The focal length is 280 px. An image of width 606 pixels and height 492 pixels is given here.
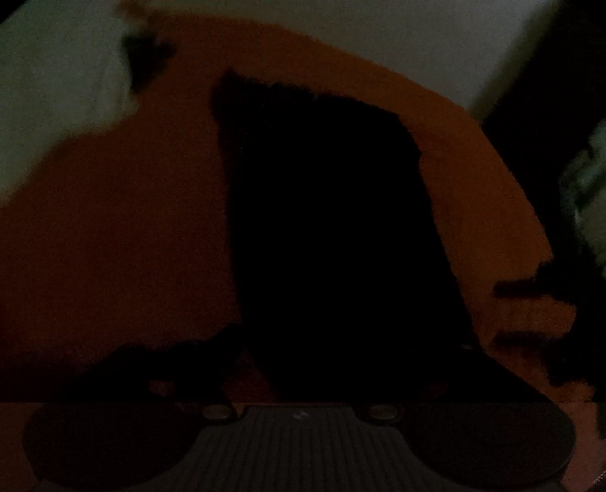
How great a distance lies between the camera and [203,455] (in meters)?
0.048

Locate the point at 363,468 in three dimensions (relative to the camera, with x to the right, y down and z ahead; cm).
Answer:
(1.3, 4.6, 4.7)

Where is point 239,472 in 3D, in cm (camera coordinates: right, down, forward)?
(-1.4, 4.6, 4.5)

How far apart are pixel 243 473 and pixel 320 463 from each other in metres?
0.017

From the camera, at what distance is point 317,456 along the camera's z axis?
0.050 meters

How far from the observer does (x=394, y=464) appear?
47mm

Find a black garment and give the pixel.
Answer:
(333,235)

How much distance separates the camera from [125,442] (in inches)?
1.76

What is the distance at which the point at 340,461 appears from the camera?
0.159ft

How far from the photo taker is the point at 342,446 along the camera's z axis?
0.175ft

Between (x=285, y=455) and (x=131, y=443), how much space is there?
1.44 inches

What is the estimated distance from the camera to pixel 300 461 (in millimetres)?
49

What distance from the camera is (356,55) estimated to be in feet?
3.036
